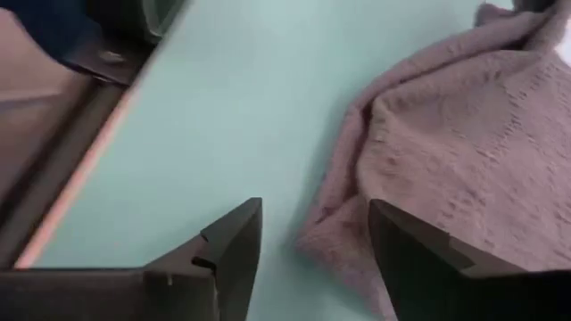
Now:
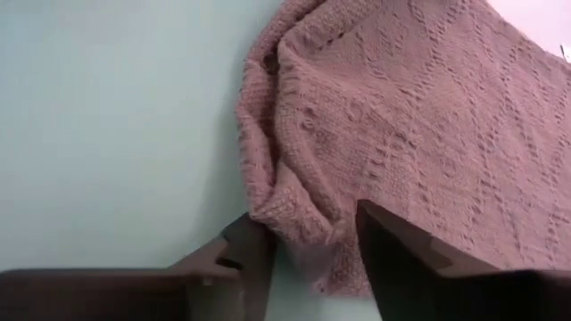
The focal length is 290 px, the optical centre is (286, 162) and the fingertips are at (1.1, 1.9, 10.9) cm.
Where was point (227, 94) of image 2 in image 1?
[326, 133]
